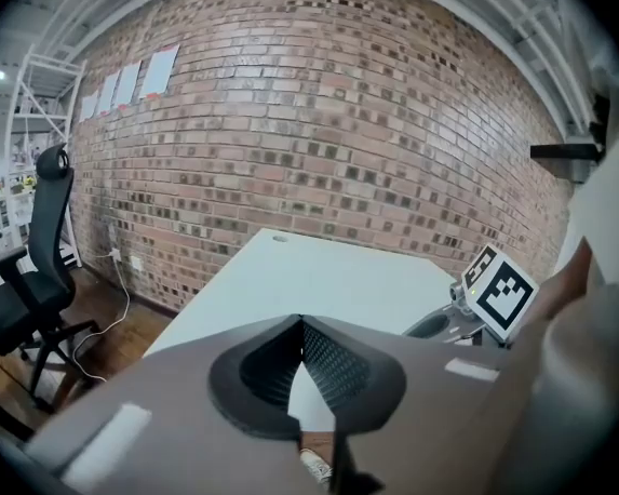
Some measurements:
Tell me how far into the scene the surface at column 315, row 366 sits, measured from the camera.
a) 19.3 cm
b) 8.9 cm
b
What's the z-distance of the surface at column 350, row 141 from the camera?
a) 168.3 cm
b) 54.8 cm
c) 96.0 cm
b
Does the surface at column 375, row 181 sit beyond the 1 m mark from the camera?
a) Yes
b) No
b
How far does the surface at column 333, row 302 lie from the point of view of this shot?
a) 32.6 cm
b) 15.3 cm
a
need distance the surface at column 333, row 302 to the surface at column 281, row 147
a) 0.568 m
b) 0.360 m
a
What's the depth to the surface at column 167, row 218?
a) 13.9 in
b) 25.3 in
b
